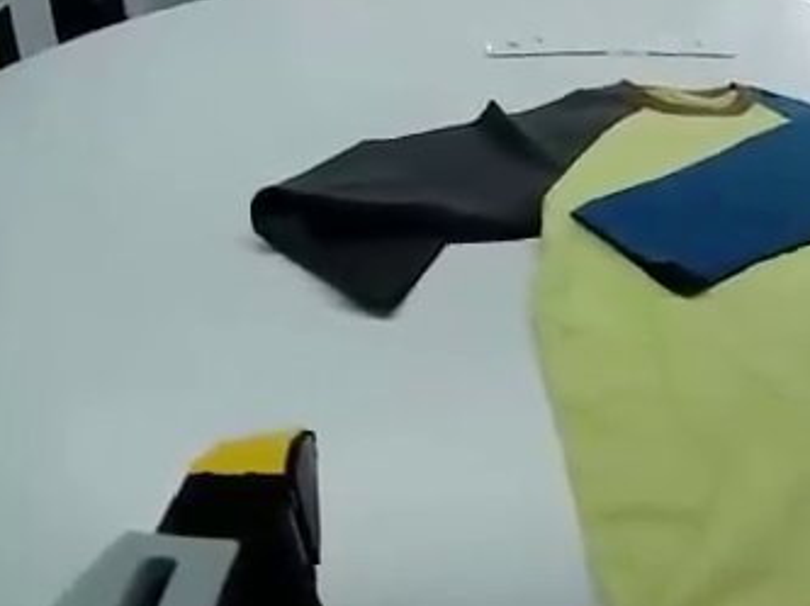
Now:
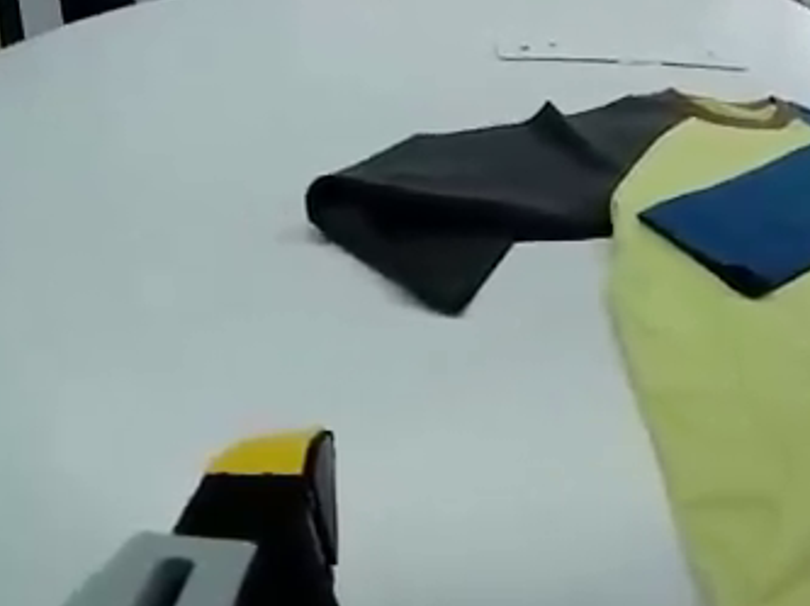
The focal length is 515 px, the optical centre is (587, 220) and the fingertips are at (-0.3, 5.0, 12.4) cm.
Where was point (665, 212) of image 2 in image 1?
[598, 209]
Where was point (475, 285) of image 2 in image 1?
[406, 289]
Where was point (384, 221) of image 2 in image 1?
[322, 228]
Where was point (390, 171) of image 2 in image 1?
[330, 180]
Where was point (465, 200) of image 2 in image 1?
[398, 205]
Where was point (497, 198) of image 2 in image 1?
[430, 201]
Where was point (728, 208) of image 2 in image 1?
[666, 202]
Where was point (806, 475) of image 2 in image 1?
[742, 482]
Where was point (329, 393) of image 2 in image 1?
[278, 397]
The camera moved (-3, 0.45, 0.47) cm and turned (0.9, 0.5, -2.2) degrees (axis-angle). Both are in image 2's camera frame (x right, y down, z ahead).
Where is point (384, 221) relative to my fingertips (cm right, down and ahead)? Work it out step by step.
Match in image 1: (322, 228)
Lens distortion: too large to triangulate
Depth ≈ 26.4 cm
Right of the camera ≈ -11.0 cm
Down from the camera ≈ 0.0 cm
Offset = (right, down, depth) − fingertips = (-11.0, 0.0, 26.4) − (-0.3, 5.0, 12.4) = (-10.7, -5.0, 14.0) cm
Would the fingertips close on that exact spot? no
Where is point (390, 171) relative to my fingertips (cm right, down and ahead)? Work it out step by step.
Match in image 1: (330, 180)
Lens distortion: too large to triangulate
Depth ≈ 30.4 cm
Right of the camera ≈ -12.3 cm
Down from the camera ≈ -3.1 cm
Offset = (right, down, depth) − fingertips = (-12.3, -3.1, 30.4) − (-0.3, 5.0, 12.4) = (-12.0, -8.1, 18.0) cm
Would the fingertips close on that exact spot? no
